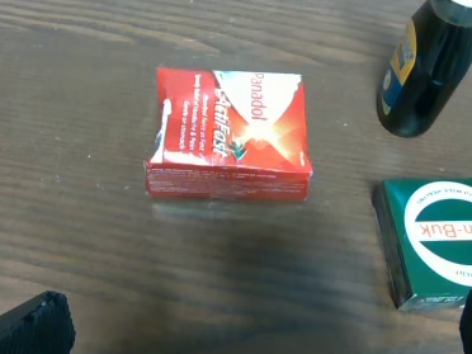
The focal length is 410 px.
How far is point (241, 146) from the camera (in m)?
0.212
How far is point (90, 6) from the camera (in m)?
0.315
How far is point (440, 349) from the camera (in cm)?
19.4
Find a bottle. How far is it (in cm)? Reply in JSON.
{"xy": [433, 57], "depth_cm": 21.9}
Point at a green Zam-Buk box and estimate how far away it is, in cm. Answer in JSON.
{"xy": [454, 251], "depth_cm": 19.6}
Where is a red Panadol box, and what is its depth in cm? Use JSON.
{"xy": [232, 135], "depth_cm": 21.4}
